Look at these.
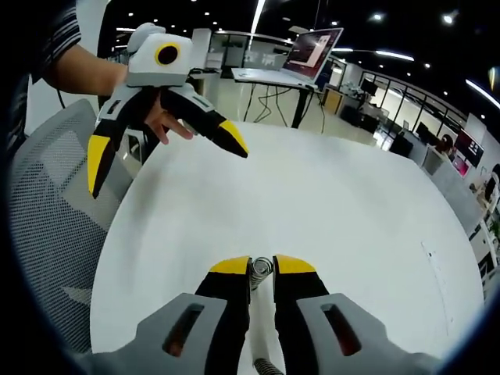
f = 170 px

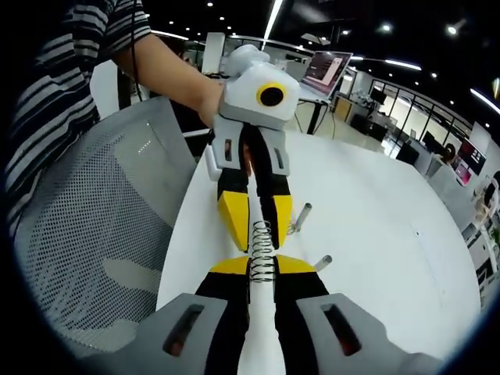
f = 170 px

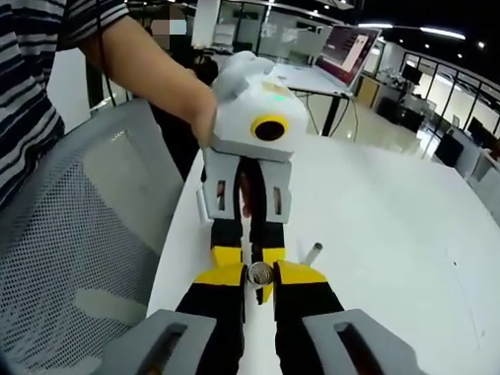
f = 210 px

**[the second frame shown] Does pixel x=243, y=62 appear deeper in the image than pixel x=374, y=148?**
Nope

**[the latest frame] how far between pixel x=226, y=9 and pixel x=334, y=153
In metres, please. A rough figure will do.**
6.27 meters or so.

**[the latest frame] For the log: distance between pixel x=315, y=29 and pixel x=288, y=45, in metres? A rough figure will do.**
Straight line: 0.94 meters.

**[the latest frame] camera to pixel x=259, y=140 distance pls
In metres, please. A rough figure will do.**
Estimated at 0.16 meters.

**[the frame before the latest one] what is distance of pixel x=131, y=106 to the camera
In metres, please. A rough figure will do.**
0.18 meters from the camera.

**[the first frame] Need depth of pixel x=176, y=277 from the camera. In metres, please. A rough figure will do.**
I'd say 0.14 meters.

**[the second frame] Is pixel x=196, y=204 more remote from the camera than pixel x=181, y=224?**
Yep

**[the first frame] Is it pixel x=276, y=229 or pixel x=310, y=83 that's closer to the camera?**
Pixel x=276, y=229.

